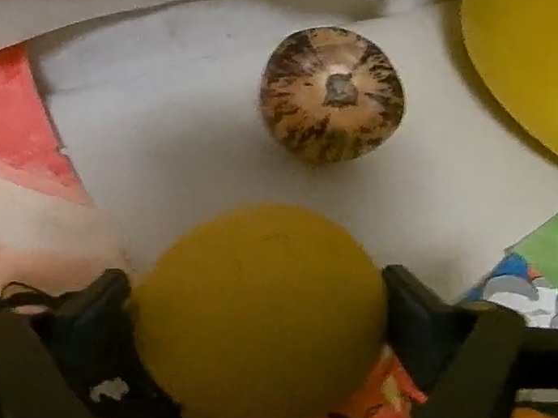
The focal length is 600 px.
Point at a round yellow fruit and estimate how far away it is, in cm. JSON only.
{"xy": [257, 317], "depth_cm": 12.5}
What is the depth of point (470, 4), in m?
0.274
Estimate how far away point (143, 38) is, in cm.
23.1
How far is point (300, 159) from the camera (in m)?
0.227
